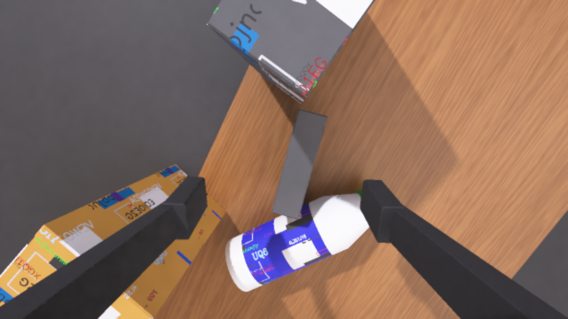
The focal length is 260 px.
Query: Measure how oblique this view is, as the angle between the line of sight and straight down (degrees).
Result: 12
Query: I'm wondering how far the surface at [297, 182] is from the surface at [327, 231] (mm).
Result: 47
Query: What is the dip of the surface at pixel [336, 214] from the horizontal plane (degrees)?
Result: 41
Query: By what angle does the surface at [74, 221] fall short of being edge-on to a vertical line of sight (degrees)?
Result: 0
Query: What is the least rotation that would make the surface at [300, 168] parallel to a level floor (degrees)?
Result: 0
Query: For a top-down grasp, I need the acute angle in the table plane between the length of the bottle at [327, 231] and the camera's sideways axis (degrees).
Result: 27
